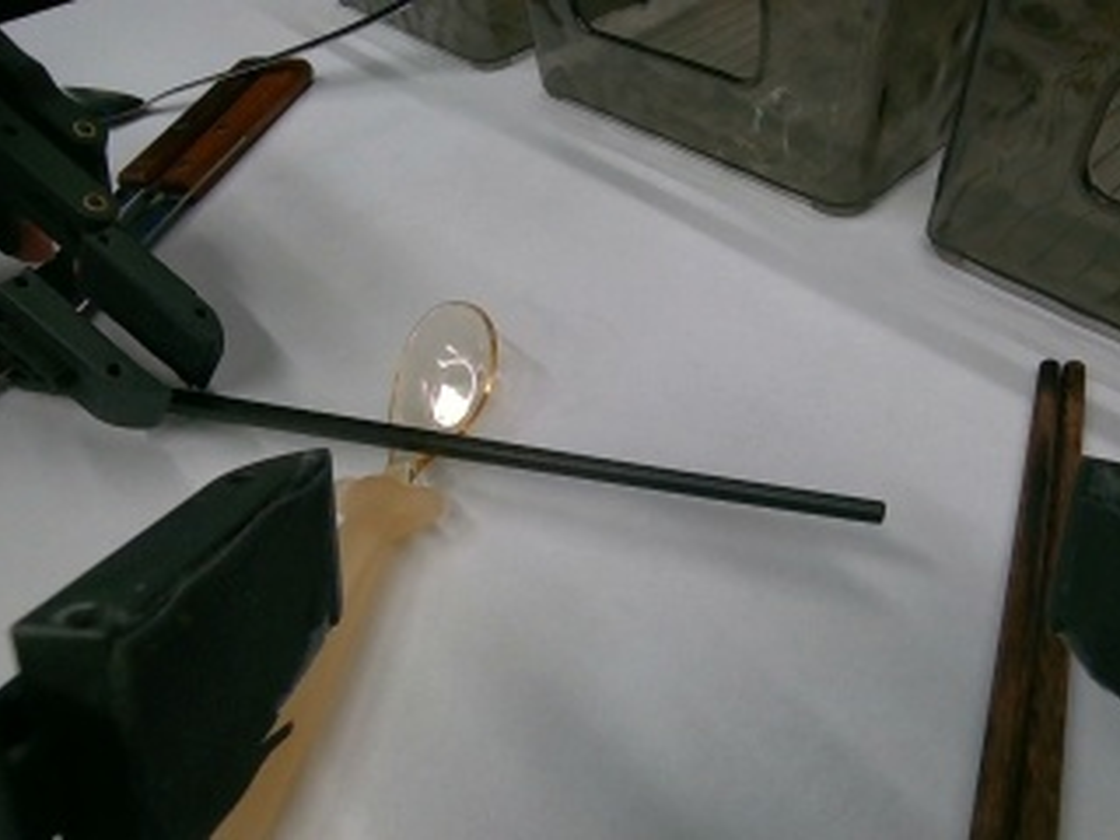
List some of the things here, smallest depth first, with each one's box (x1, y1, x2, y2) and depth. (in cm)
brown wooden chopstick: [970, 360, 1085, 840]; 12.0 cm
clear plastic spoon: [214, 301, 497, 840]; 20.2 cm
transparent gray plastic bin: [528, 0, 980, 214]; 20.3 cm
brown wooden handle knife: [154, 60, 312, 200]; 31.9 cm

